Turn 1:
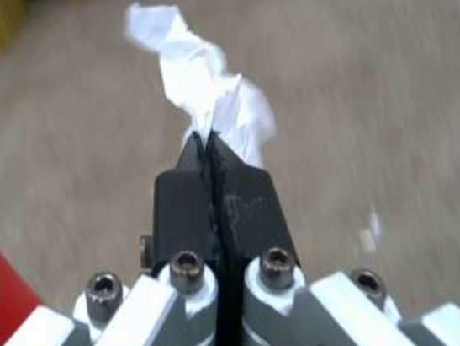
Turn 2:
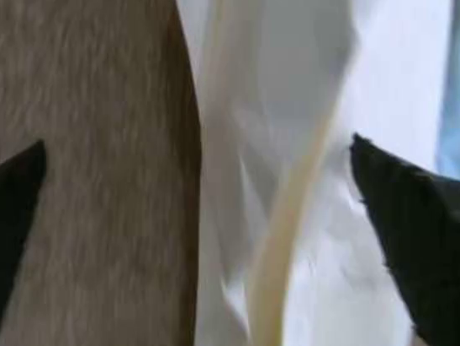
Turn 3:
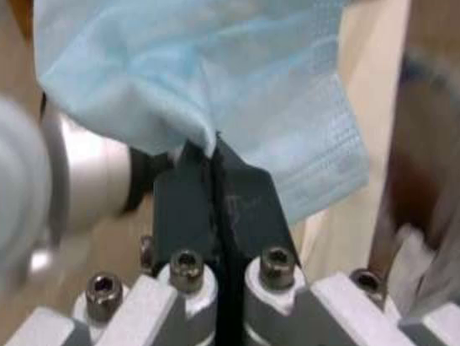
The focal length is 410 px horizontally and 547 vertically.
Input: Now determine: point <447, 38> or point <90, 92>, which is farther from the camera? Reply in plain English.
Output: Measured from the camera, the farther of point <447, 38> and point <90, 92> is point <447, 38>.
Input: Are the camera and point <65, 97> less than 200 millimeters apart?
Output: yes
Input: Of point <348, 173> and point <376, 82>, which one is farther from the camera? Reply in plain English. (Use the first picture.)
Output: For point <376, 82> versus point <348, 173>, the deeper object is point <376, 82>.
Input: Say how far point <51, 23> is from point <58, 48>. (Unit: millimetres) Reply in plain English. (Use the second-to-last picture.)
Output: Measured point to point, point <51, 23> and point <58, 48> are 6 millimeters apart.
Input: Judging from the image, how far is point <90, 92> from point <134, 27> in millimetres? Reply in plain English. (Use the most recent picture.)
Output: The segment joining point <90, 92> and point <134, 27> has a length of 22 millimeters.
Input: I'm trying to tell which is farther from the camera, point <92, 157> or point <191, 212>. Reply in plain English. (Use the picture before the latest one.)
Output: When point <92, 157> and point <191, 212> are compared by camera distance, the farther is point <191, 212>.
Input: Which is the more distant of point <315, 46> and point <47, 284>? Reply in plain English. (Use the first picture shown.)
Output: Seen from the camera, of point <315, 46> and point <47, 284> the further one is point <315, 46>.
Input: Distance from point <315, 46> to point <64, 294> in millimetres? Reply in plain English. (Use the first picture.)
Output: Point <315, 46> lies at a distance from point <64, 294> of about 566 millimeters.
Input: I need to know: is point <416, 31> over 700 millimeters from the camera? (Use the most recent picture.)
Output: yes
